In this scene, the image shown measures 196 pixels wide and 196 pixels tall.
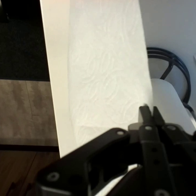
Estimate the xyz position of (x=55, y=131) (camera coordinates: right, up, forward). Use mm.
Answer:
(-335, -268, 1619)

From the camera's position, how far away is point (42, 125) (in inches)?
62.69

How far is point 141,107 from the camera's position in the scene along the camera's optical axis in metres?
0.162

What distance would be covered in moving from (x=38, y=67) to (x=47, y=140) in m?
0.647

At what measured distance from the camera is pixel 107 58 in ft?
0.671

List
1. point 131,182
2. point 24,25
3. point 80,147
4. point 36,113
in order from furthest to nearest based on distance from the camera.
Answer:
point 36,113
point 24,25
point 80,147
point 131,182

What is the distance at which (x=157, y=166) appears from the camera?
0.273ft

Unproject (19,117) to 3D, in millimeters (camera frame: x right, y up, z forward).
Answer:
(-590, -150, 1564)

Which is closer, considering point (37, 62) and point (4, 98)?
point (37, 62)

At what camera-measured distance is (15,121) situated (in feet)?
5.198

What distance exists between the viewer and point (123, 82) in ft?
0.648

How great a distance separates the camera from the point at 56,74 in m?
0.382

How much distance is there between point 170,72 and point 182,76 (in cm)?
2.5

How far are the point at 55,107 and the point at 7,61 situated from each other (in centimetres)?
104.7

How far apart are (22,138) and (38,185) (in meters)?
1.730

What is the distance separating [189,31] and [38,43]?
106.9 centimetres

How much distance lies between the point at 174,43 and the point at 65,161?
0.307m

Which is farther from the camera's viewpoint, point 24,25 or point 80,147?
point 24,25

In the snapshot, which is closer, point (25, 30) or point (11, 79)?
point (25, 30)

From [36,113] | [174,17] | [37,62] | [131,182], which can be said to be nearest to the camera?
[131,182]

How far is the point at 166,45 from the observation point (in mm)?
338

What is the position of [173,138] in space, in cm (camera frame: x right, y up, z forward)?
(4.4, -2.3, 11.2)

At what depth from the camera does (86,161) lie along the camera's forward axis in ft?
0.310
